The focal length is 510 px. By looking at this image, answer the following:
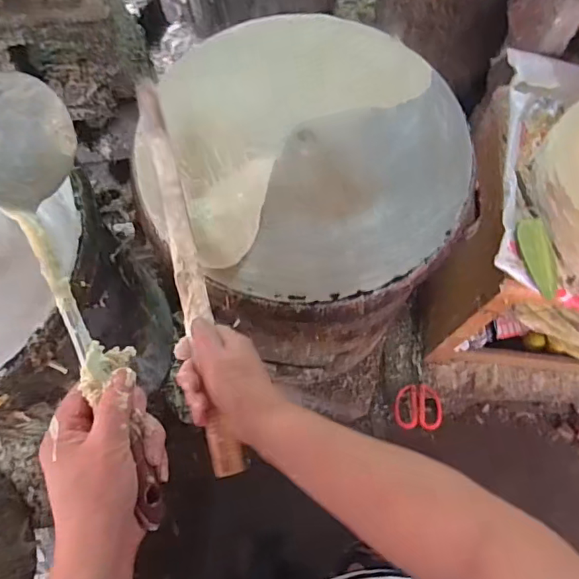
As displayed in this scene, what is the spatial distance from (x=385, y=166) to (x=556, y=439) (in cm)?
102.6

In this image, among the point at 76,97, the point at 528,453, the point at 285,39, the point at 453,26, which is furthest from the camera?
the point at 528,453

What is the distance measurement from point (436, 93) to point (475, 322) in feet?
1.424

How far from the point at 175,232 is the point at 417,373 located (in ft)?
2.693

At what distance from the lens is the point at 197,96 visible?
59.3 centimetres

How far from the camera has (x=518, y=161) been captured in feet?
2.599

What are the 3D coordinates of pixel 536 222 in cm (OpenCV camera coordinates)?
(35.7, -9.7, 73.4)

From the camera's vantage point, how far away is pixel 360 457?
393 millimetres

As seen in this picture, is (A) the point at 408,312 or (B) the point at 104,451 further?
(A) the point at 408,312

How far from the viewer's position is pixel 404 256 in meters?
0.537

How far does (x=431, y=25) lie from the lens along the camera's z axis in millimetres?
1103

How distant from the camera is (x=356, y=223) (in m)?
0.543

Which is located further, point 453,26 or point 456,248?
point 453,26

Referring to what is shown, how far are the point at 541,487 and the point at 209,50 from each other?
1247mm

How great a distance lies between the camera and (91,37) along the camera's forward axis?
80.2 cm

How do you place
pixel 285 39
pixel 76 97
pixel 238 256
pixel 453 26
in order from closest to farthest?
pixel 238 256
pixel 285 39
pixel 76 97
pixel 453 26

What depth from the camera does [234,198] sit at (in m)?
0.541

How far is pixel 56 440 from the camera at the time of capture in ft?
1.096

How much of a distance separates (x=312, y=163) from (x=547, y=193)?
389 millimetres

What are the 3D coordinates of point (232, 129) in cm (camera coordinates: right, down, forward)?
(-6.5, -18.1, 57.5)

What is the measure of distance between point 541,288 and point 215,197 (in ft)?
1.537

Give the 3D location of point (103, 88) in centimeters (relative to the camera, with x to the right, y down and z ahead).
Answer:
(-32.8, -35.3, 89.5)

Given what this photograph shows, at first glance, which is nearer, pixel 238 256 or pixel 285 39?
pixel 238 256
